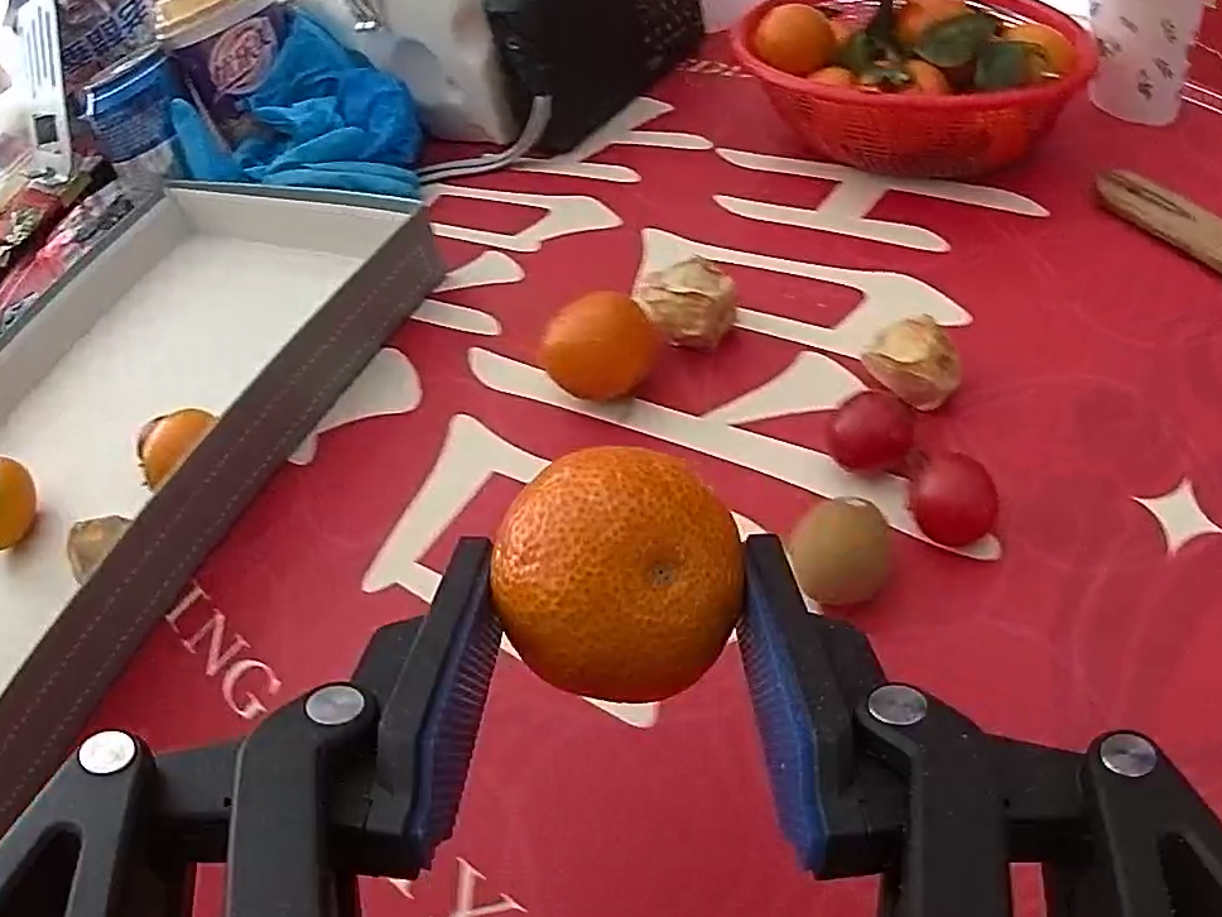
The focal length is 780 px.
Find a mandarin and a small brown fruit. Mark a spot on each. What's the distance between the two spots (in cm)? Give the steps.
Mandarin: pixel (616, 571), depth ≈ 9.9 cm
Small brown fruit: pixel (843, 550), depth ≈ 17.0 cm
Gap in the image plane ≈ 5.4 cm
Depth gap = 17.0 − 9.9 = 7.1 cm
Straight-line distance = √(gap in the image plane² + depth gap²) = √(5.4² + 7.1²) = 8.9 cm
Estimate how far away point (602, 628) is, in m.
0.097
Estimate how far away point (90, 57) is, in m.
0.480
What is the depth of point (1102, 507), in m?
0.181
